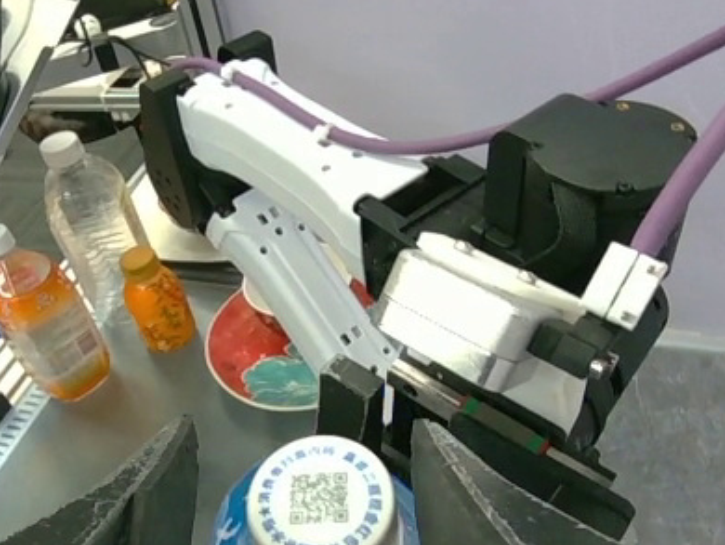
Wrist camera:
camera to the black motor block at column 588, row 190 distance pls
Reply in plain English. From the lens, the black motor block at column 588, row 190 is about 0.241 meters away.
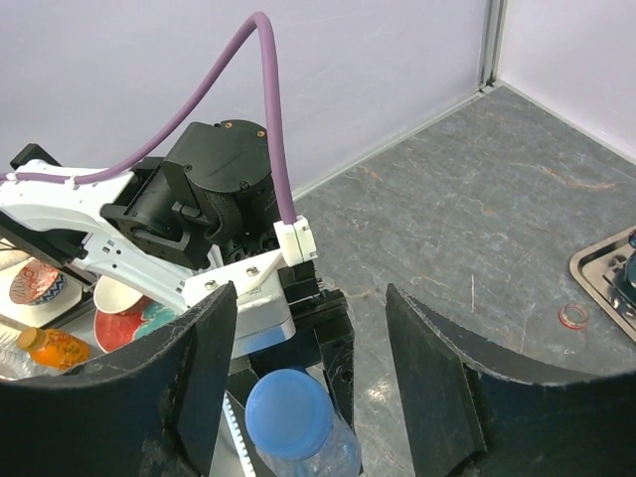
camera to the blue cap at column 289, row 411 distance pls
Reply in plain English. From the lens, the blue cap at column 289, row 411 is about 0.147 meters away.
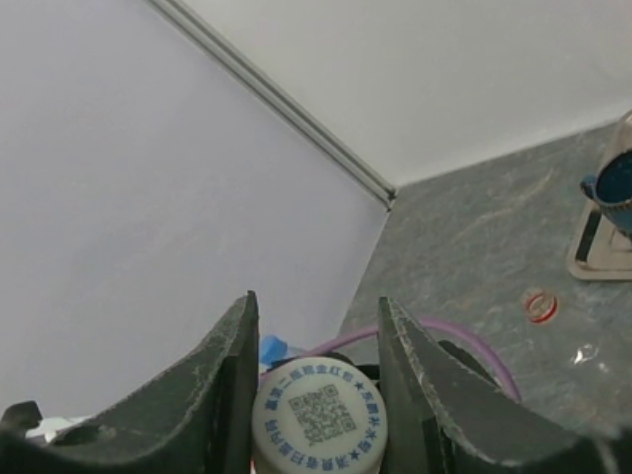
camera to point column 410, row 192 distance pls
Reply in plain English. From the lens, point column 410, row 192 is about 1.111 meters away.
